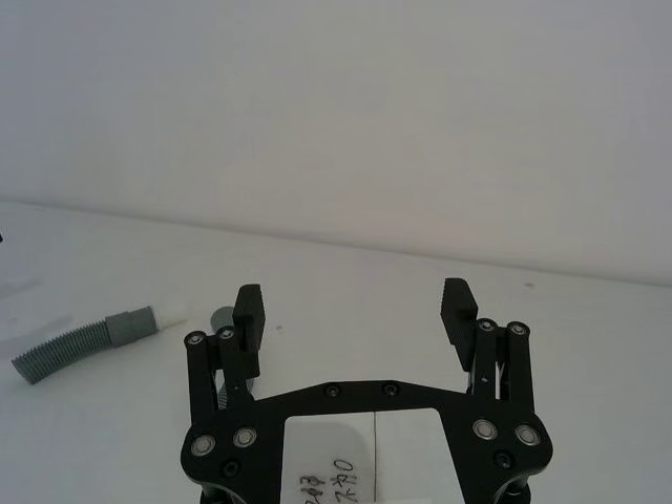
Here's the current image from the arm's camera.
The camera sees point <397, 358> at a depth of 347 mm.
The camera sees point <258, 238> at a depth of 490 mm.
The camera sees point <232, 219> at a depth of 530 mm.
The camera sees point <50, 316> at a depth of 368 mm.
